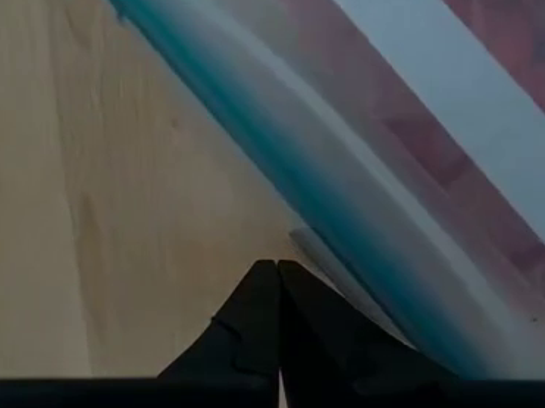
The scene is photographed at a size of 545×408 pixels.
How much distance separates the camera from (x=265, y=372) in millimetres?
60

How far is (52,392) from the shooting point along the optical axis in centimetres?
3.4

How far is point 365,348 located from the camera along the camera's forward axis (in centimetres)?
6.7

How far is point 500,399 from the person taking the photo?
0.119 feet

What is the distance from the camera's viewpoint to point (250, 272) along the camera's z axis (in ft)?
0.320

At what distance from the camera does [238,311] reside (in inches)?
3.06

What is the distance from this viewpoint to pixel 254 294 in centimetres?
8.6
